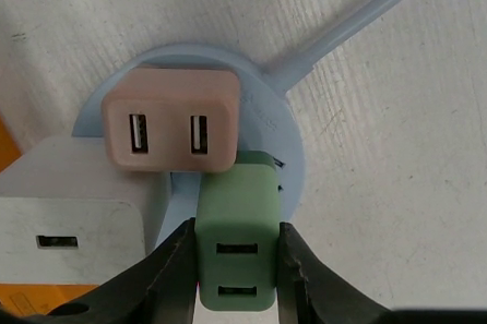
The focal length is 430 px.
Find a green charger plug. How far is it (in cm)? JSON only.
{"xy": [238, 215], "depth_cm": 12.9}
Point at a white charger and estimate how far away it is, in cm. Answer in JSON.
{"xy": [61, 219], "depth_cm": 12.7}
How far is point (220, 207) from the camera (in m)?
0.131
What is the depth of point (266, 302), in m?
0.141
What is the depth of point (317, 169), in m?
0.216
